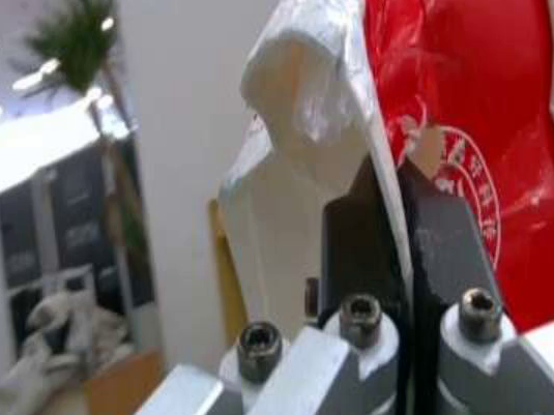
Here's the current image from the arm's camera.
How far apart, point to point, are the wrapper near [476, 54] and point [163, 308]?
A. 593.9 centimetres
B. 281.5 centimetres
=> B
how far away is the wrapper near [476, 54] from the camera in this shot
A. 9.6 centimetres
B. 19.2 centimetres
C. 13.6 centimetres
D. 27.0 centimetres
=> C
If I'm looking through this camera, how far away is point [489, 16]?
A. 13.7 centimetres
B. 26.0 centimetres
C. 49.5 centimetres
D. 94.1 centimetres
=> A
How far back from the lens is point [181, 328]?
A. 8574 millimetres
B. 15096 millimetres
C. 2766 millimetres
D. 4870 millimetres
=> C
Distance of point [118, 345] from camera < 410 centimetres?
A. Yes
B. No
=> A
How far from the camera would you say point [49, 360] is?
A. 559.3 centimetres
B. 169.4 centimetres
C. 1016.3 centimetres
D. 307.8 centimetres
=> B
